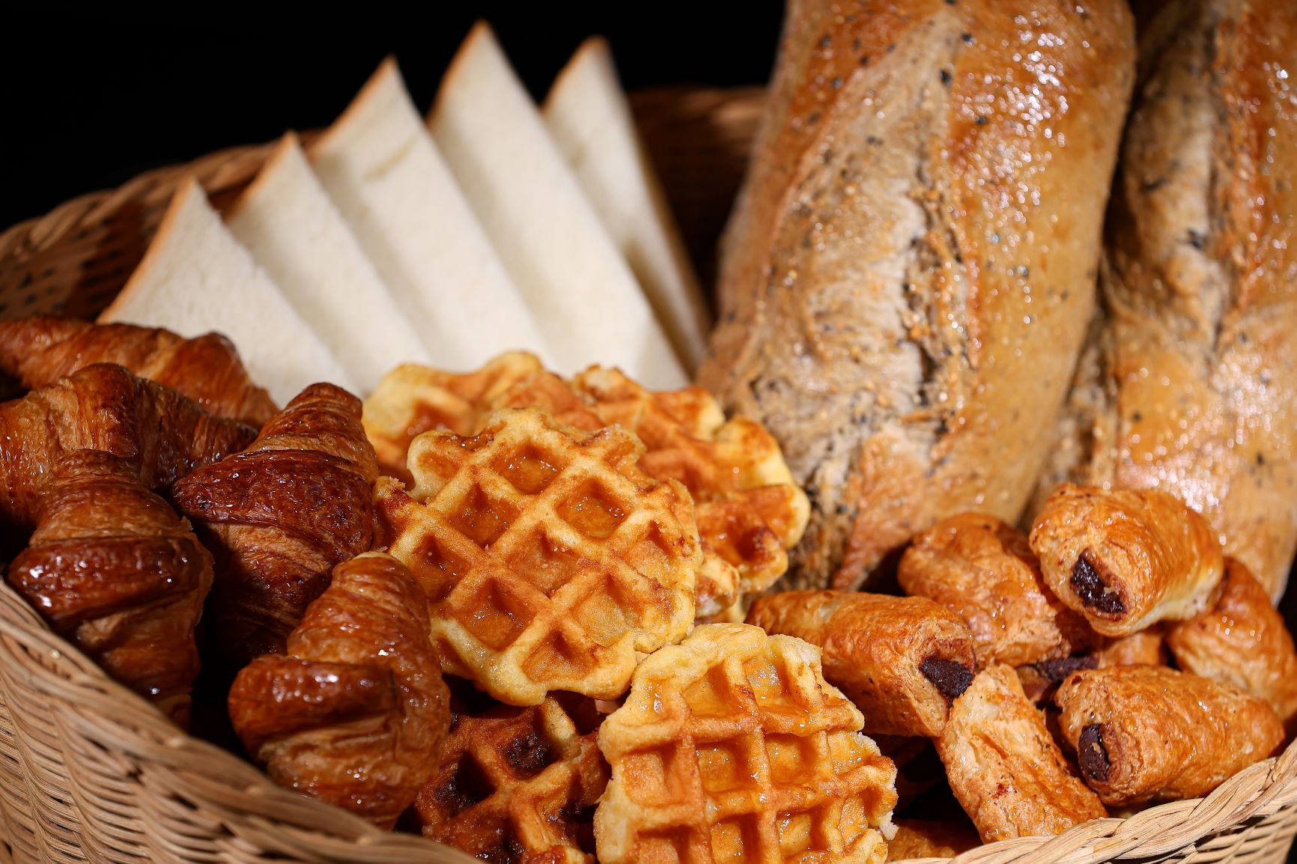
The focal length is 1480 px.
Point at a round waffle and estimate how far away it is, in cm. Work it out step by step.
Pixel: (544, 554)
Endpoints: (380, 479), (684, 632)
Size in the image = √((684 − 380)² + (632 − 479)²) = 340 px
Actual size ≈ 8.4 cm
Distance = focal length × actual size ÷ size in the image = 1480 × 8.4 ÷ 340 = 36.6 cm
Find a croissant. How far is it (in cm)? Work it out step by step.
Pixel: (352, 695)
Endpoints: (326, 799), (383, 555)
Size in the image = √((383 − 326)² + (799 − 555)²) = 251 px
Actual size ≈ 5.2 cm
Distance = focal length × actual size ÷ size in the image = 1480 × 5.2 ÷ 251 = 30.7 cm
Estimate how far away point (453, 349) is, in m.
0.525
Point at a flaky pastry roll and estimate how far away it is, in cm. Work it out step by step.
Pixel: (1161, 731)
Endpoints: (1062, 725), (1283, 738)
Size in the image = √((1283 − 1062)² + (738 − 725)²) = 221 px
Actual size ≈ 5.5 cm
Distance = focal length × actual size ÷ size in the image = 1480 × 5.5 ÷ 221 = 36.8 cm
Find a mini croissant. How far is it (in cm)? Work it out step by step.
Pixel: (283, 516)
Endpoints: (226, 656), (338, 387)
Size in the image = √((338 − 226)² + (656 − 387)²) = 291 px
Actual size ≈ 6.7 cm
Distance = focal length × actual size ÷ size in the image = 1480 × 6.7 ÷ 291 = 34.1 cm
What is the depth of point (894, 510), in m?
0.439
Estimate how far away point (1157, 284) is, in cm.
47.3
